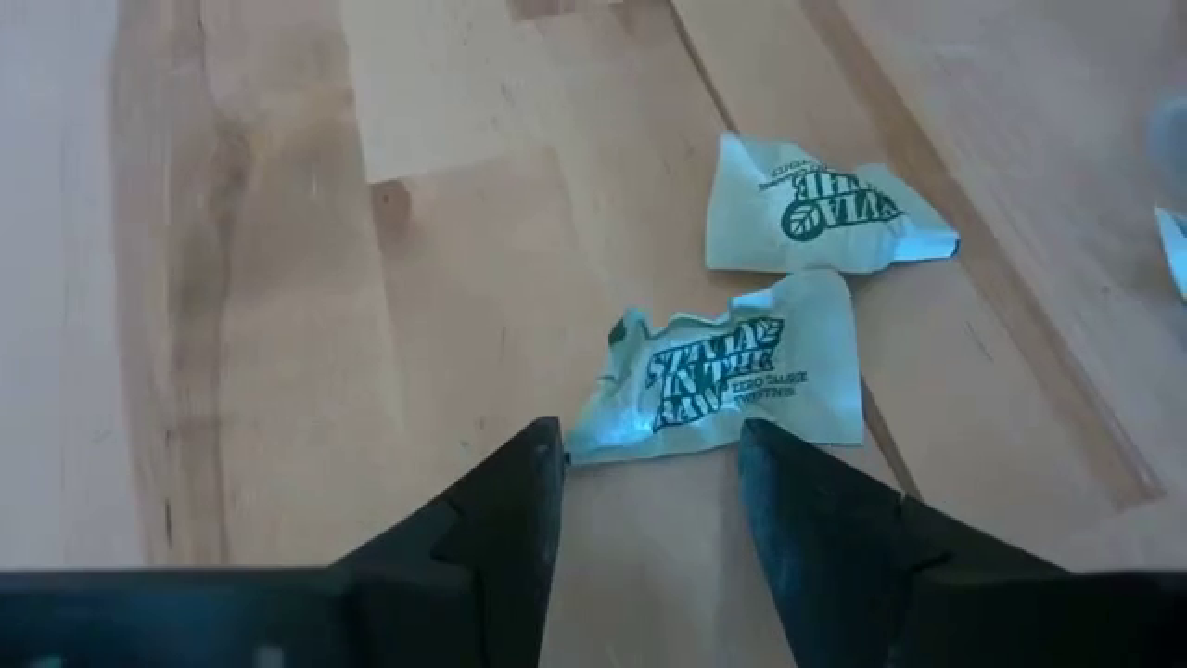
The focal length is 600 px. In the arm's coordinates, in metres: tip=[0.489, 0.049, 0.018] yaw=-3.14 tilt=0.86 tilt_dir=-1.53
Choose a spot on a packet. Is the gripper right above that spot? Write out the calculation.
Packet: pixel (761, 362)
Spot straight below the gripper: (654, 444)
Offset right in the picture ~ 0.020 m
Offset up in the picture ~ 0.014 m
Picture right, in the arm's axes = (cos(yaw), sin(yaw)) = (cos(-3.14), sin(-3.14)) = (-1.000, -0.002)
Picture up, in the arm's axes = (-sin(yaw), cos(yaw)) = (0.002, -1.000)
Move = offset right * picture right + offset up * picture up = 0.020 * (-1.000, -0.002) + 0.014 * (0.002, -1.000) = (-0.020, -0.014) m
New position = tip + move = (0.489, 0.049) + (-0.020, -0.014) = (0.469, 0.035) m
Distance to move = sqrt((-0.020)**2 + (-0.014)**2) = 0.024 m
Lined up (within 0.02 m)? 0.024 >= 0.02, so no
